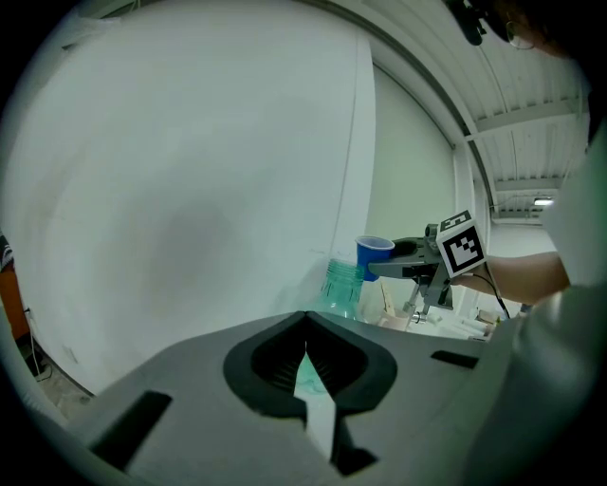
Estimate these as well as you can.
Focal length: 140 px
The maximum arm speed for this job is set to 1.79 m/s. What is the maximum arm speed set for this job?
1.79 m/s
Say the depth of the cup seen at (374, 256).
approximately 23.2 cm
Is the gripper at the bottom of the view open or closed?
Its jaws look mostly closed, with the tips together and a narrow gap behind them.
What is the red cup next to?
The cup is blue, not red, and it is next to a gripper.
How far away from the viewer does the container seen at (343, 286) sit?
approximately 20.9 cm
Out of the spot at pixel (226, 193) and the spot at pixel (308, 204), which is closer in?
the spot at pixel (226, 193)
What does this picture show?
A fisheye view past a gripper's dark jaws shows a white wall, a clear teal-tinted object with a ridged top, and a blue cup beside another gripper with a black-and-white marker cube.
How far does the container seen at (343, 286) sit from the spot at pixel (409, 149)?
approximately 102.1 cm
